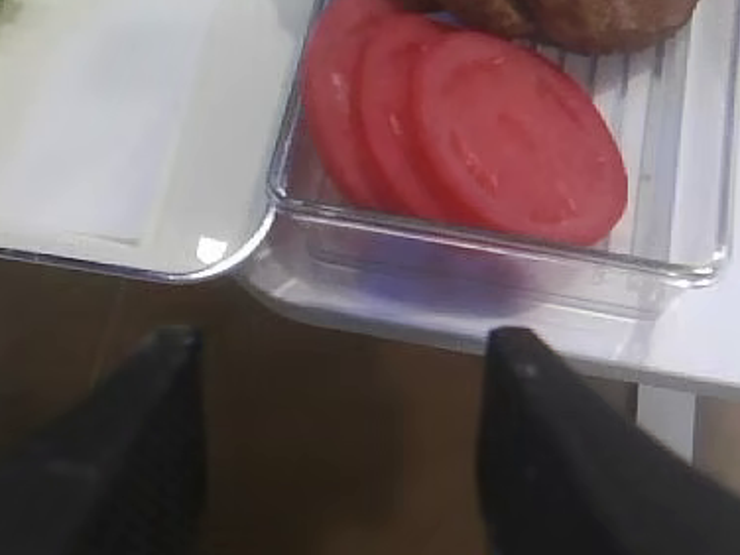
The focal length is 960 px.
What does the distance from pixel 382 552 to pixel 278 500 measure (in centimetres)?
13.0

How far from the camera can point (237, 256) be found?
0.297 metres

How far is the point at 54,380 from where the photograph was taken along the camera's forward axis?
46.19 inches

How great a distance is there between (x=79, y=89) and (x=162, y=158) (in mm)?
45

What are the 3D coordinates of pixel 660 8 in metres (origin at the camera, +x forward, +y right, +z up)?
(0.325, 0.099, 0.092)

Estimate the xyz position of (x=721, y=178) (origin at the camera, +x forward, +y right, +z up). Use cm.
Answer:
(27.9, 10.1, 2.9)

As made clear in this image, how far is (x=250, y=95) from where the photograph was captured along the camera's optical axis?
1.138 ft

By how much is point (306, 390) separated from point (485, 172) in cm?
89.3

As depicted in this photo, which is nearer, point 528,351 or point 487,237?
point 528,351

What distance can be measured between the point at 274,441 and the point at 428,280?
2.805ft

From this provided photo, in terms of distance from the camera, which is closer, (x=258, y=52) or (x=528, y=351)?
(x=528, y=351)

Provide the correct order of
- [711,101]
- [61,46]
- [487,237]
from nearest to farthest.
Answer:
[487,237]
[711,101]
[61,46]

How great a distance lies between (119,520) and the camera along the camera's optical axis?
83mm

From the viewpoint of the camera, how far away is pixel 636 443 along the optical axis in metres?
0.090

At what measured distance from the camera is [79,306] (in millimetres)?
1204

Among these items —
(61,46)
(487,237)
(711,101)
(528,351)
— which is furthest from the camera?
(61,46)

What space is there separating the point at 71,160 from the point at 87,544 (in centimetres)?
28.8

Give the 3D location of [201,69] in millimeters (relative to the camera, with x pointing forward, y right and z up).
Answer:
(352, -63, 77)

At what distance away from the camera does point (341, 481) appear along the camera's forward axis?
1.124m

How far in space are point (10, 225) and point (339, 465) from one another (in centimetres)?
83.5

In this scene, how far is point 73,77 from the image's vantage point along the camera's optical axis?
35.2 centimetres

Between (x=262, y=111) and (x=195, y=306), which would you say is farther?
(x=195, y=306)

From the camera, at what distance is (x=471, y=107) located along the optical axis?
298 millimetres
